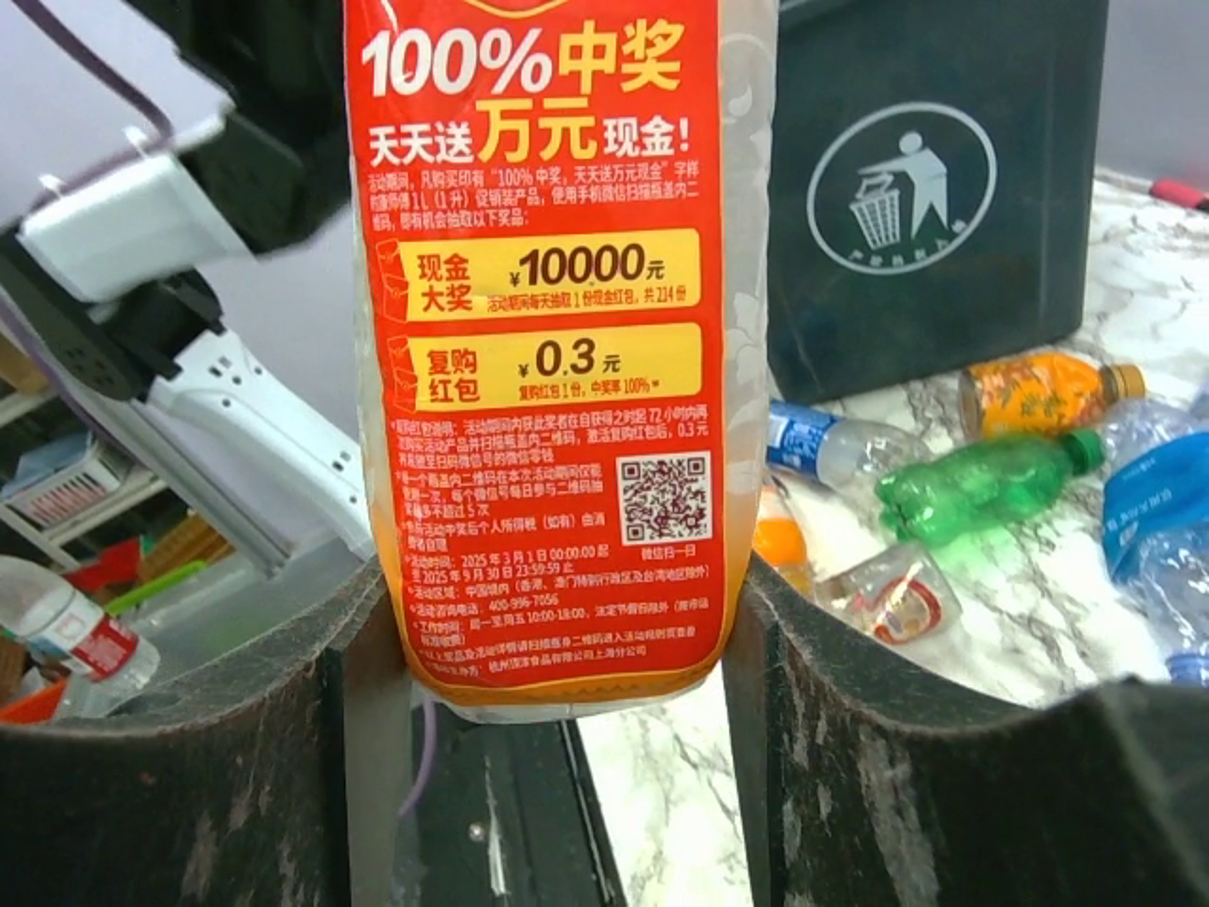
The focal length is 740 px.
<question>If a flashlight at the orange-banded bottle at pixel [779, 543] were aimed straight at the green bottle at pixel [1002, 480], which way across the photo would its beam point, left or right?</question>
<answer>right</answer>
<question>If a tool must reach the green bottle at pixel [1002, 480] from the side not facing the orange-banded bottle at pixel [779, 543], is that left or right, from the camera's view?</question>
<answer>right</answer>
